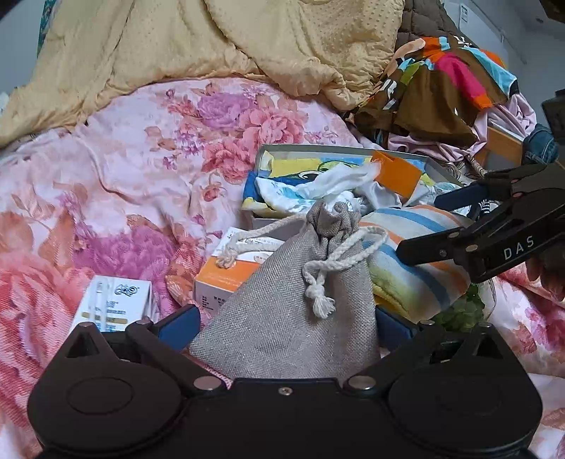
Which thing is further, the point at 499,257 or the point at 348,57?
the point at 348,57

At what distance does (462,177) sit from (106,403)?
22.44 inches

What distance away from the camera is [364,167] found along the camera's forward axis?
317 mm

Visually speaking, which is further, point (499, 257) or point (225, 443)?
point (499, 257)

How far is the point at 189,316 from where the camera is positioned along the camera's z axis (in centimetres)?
12.6

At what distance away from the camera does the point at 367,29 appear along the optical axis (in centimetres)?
53.9

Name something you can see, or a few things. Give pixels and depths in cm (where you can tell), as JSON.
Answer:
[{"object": "knotted cord", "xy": [320, 279]}, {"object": "grey drawstring pouch", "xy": [293, 307], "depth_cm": 14.7}]

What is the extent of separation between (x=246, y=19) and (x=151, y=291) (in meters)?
0.814

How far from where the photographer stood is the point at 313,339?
0.466 feet

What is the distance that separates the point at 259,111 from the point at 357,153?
0.231m

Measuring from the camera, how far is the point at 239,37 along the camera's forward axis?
0.551 meters

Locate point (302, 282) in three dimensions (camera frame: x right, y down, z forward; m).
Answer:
(0.010, 0.023, 0.154)

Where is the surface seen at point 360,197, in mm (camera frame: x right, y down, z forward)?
(89, -56, 306)

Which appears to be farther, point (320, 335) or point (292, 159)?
point (292, 159)

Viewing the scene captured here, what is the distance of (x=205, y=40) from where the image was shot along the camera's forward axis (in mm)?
516

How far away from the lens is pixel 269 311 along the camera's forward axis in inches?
5.59

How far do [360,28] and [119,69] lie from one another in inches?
25.73

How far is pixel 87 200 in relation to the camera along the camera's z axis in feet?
0.772
